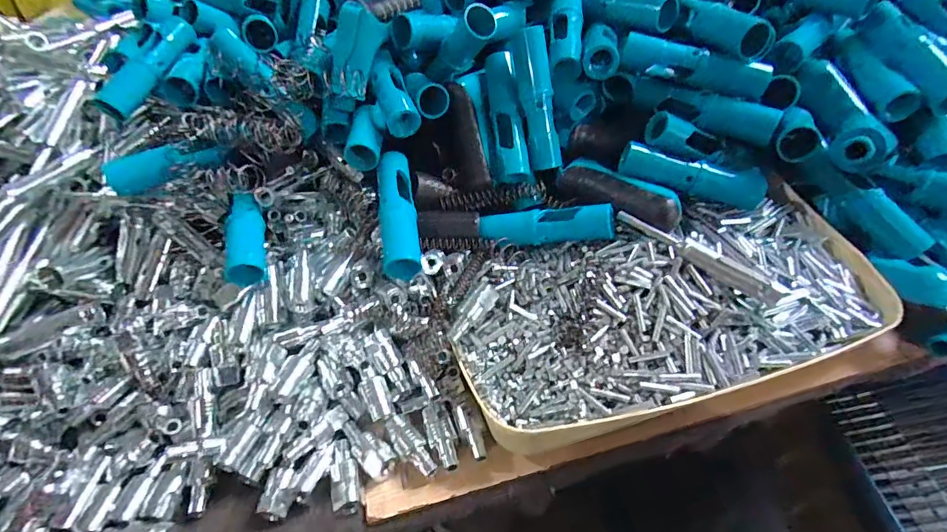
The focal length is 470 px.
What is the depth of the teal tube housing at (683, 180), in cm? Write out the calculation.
Edges: (620, 160), (766, 193)
Physical span ≈ 12.9 cm
Span in the image = √((766 − 620)² + (193 − 160)²) = 150 px
Distance = focal length × physical span ÷ span in the image = 470 × 12.9 ÷ 150 = 40.4 cm
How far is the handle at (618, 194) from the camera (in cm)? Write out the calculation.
Edges: (557, 175), (681, 215)
Physical span ≈ 11.1 cm
Span in the image = √((681 − 557)² + (215 − 175)²) = 130 px
Distance = focal length × physical span ÷ span in the image = 470 × 11.1 ÷ 130 = 40.1 cm
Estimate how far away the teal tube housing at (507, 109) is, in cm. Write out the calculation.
Edges: (493, 53), (514, 182)
Physical span ≈ 11.9 cm
Span in the image = √((514 − 493)² + (182 − 53)²) = 131 px
Distance = focal length × physical span ÷ span in the image = 470 × 11.9 ÷ 131 = 42.7 cm
